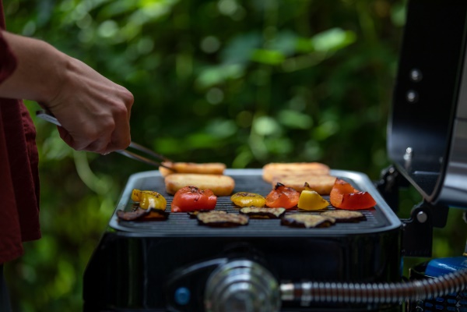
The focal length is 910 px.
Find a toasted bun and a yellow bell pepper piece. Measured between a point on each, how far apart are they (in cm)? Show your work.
Toasted bun: at (200, 182), depth ≈ 131.4 cm
Yellow bell pepper piece: at (149, 200), depth ≈ 116.5 cm
Offset across the image ≈ 6.2 cm
Depth offset = 131.4 − 116.5 = 14.9 cm
Distance = √(offset across the image² + depth offset²) = √(6.2² + 14.9²) = 16.1 cm
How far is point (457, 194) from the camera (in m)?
1.053
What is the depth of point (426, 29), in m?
1.420
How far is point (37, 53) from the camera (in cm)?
99.6
